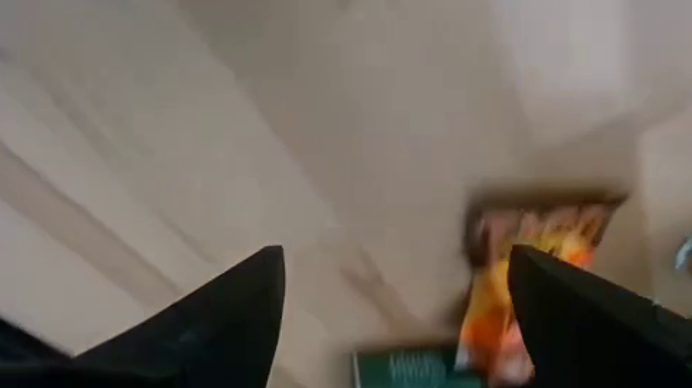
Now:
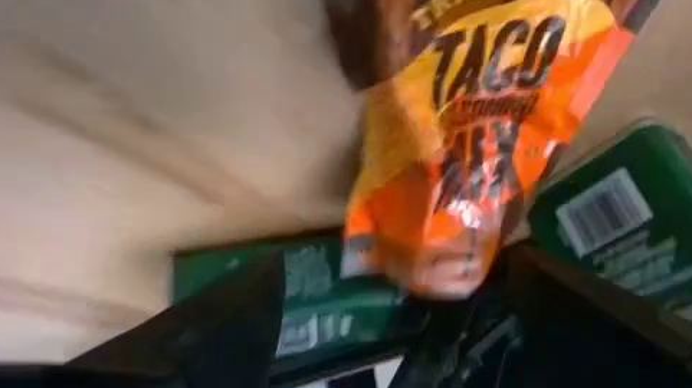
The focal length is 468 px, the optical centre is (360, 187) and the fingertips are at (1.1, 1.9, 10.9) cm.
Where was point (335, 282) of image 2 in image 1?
[448, 375]
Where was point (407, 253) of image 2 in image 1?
[491, 361]
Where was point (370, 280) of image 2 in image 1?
[470, 377]
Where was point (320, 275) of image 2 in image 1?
[441, 369]
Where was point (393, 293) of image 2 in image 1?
[481, 383]
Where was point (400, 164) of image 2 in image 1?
[490, 306]
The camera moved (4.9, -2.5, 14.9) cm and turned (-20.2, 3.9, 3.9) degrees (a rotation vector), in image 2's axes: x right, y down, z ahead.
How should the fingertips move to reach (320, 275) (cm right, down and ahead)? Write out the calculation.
In image 1: (441, 369)
Lens distortion: small
Corrected for the turn = (441, 369) rotated by (20.2, -3.9, -3.9) degrees = (410, 190)
Shift in x = 410 - 320 = 90 px
Pixels from centre = 410 - 360 = 50 px
Depth = (focal length * move right - pixels from centre * move ahead) / shift = (468 * 4.9 - 50 * 14.9) / 90 = (2293.2 - 745) / 90 = 1548.2 / 90 = 17.2 cm
Right of the camera = (x - centre x) * depth / focal length = (320 - 360) * 17.2 / 468 = -1.5 cm
Down from the camera = (y - centre y) * depth / focal length = (275 - 187) * 17.2 / 468 = 3.2 cm
From the fingertips = (right, down, depth) - fingertips = (-1.5, 3.2, 17.2) - (1.1, 1.9, 10.9) = (-2.6, 1.3, 6.3) cm
Would closing now pinch that exact spot? no
